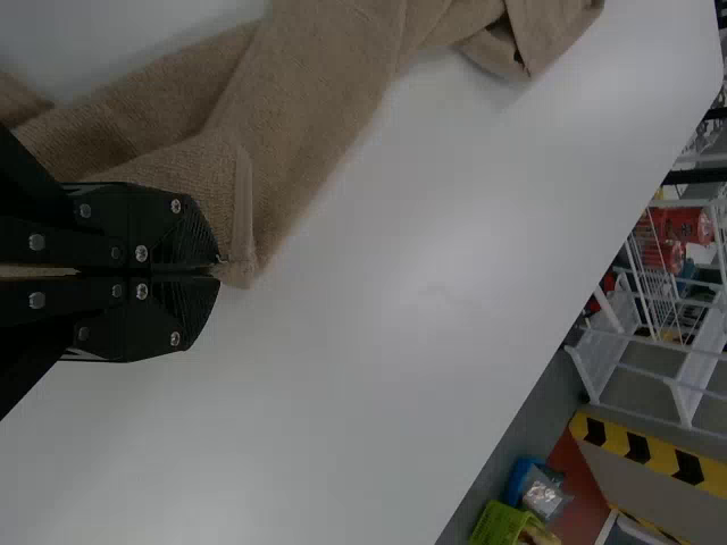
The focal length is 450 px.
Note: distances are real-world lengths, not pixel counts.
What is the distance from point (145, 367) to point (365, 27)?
273 millimetres

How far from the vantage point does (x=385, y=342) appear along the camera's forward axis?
395 mm

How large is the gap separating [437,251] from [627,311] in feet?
7.224

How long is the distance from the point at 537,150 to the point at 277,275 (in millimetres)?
340

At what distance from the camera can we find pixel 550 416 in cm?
206.6

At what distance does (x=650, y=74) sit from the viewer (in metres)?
0.646

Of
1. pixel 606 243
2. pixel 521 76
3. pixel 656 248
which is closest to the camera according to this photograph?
pixel 521 76

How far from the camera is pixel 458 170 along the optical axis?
1.409 feet

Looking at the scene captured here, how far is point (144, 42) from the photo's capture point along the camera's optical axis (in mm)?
263

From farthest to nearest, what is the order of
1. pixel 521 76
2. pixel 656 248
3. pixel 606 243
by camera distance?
pixel 656 248
pixel 606 243
pixel 521 76

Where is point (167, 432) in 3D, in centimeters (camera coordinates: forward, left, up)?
(29.1, 13.2, -10.7)

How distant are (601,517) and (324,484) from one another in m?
2.796

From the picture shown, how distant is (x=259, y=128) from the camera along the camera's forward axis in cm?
29.4

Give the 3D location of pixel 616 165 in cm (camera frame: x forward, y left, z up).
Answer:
(60.9, -33.9, 14.4)

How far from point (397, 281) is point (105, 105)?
0.818 ft

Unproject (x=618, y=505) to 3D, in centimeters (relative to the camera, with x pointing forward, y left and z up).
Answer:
(243.5, -137.3, -130.2)

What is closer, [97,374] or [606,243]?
[97,374]

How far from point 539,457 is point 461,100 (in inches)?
80.38

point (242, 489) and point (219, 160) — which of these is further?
point (242, 489)

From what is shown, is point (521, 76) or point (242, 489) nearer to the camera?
point (242, 489)

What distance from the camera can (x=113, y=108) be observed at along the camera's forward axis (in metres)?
0.252

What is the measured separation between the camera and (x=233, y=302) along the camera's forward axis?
1.009 feet

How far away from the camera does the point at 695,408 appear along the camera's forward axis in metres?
1.831
